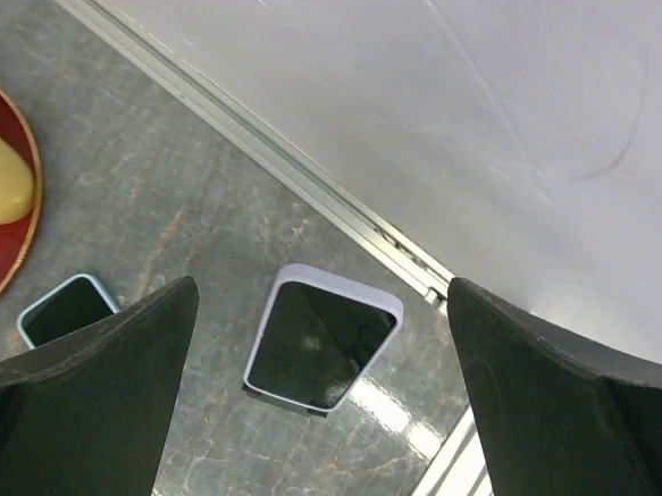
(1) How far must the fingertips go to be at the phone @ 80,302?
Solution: Around 0.335 m, I'd say.
